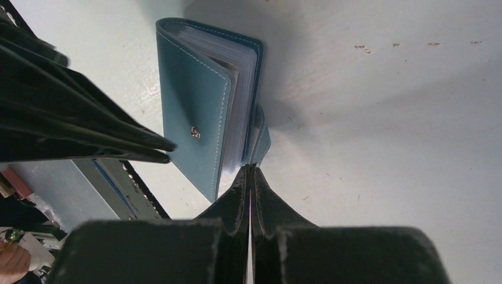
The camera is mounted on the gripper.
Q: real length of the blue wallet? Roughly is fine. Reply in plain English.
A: It's 10 cm long.
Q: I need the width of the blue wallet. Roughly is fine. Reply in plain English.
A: Around 7 cm across.
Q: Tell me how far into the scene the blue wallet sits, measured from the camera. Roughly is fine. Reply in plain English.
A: That's 15 cm.
